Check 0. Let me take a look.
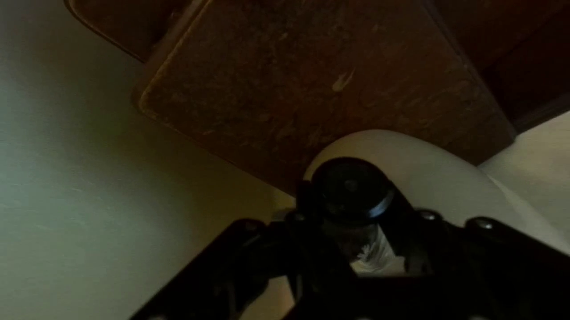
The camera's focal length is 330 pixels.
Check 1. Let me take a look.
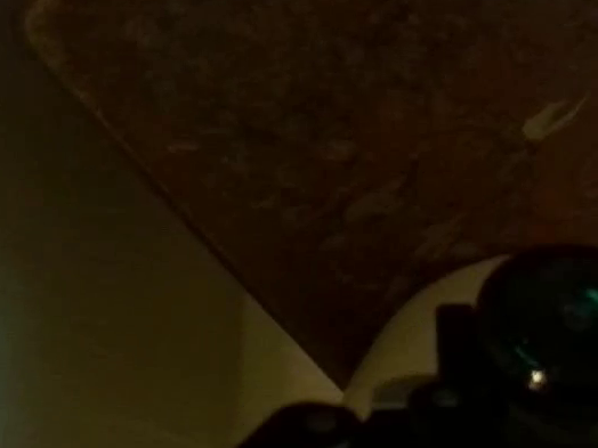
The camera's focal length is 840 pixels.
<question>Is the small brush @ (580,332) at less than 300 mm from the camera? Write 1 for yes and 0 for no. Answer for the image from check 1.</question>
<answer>1</answer>
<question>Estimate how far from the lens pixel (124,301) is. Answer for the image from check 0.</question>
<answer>Pixel (124,301) sits about 389 mm away.</answer>
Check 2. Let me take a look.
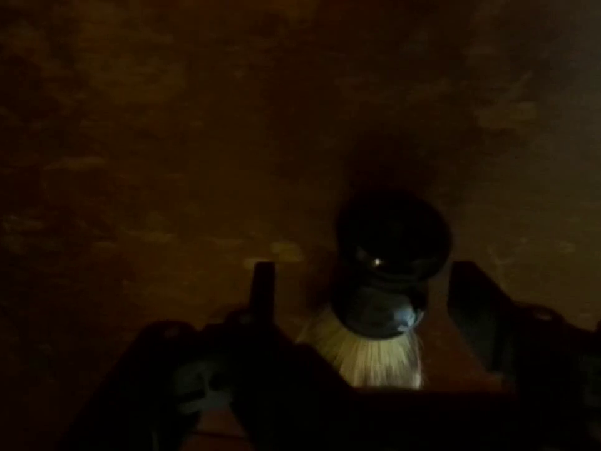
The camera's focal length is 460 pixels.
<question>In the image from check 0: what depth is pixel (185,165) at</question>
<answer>Looks like 501 mm.</answer>
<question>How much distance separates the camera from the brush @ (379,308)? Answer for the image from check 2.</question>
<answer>Maybe 163 mm.</answer>
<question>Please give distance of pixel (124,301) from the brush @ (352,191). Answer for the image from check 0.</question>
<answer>That's roughly 364 mm.</answer>
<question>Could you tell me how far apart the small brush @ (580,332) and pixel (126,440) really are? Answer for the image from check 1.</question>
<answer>Around 414 mm.</answer>
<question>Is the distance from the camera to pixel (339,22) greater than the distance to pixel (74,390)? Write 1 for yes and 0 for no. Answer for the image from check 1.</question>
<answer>0</answer>
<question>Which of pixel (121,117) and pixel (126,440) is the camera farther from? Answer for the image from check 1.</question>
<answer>The more distant is pixel (126,440).</answer>
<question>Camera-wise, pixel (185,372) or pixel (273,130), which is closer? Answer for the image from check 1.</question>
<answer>Pixel (273,130), I think.</answer>
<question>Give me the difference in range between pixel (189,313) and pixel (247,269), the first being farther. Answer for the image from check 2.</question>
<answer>Approximately 38 mm.</answer>
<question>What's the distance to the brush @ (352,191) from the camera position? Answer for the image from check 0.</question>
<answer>Looks like 143 mm.</answer>
